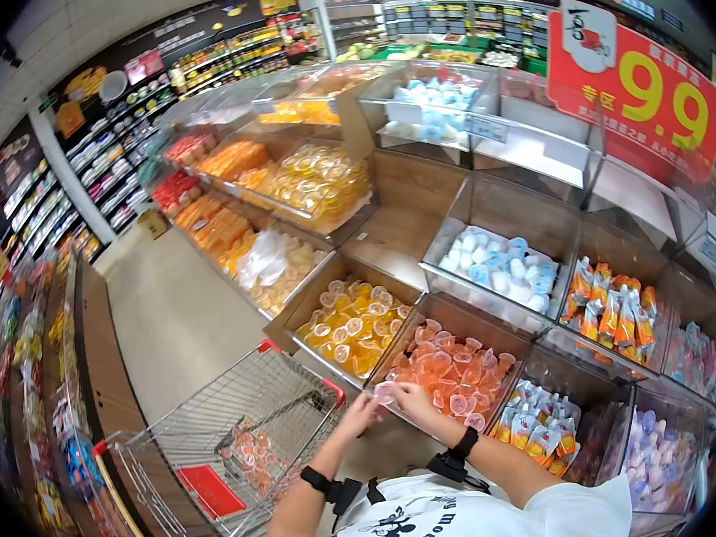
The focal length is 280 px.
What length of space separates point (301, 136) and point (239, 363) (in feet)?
2.828

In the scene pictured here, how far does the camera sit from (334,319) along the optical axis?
809mm

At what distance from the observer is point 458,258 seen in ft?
2.105

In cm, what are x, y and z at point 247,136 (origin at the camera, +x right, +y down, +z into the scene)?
(-53.5, -63.3, 114.3)

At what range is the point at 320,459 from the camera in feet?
1.161

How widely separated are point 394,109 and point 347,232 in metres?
0.424

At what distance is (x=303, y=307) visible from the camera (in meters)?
0.809

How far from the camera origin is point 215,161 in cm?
109.8

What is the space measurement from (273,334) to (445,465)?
1.928 feet

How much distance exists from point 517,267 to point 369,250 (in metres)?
0.428

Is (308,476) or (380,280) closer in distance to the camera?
(308,476)

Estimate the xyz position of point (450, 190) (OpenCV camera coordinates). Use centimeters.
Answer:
(27.1, -22.6, 75.0)

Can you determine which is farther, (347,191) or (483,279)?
(347,191)

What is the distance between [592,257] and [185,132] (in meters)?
2.545

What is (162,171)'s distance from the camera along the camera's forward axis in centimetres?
208.2

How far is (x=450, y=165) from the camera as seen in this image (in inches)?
25.53

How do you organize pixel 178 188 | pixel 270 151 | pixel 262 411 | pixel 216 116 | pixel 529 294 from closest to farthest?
pixel 529 294 → pixel 262 411 → pixel 270 151 → pixel 216 116 → pixel 178 188

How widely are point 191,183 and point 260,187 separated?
969mm

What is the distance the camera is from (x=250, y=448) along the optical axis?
0.828 m

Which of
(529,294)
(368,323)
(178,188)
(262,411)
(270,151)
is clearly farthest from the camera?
(178,188)

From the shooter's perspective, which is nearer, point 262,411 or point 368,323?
point 368,323

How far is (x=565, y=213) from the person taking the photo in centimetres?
57.2

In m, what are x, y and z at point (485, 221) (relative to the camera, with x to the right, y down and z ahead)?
(0.389, -0.140, 0.767)
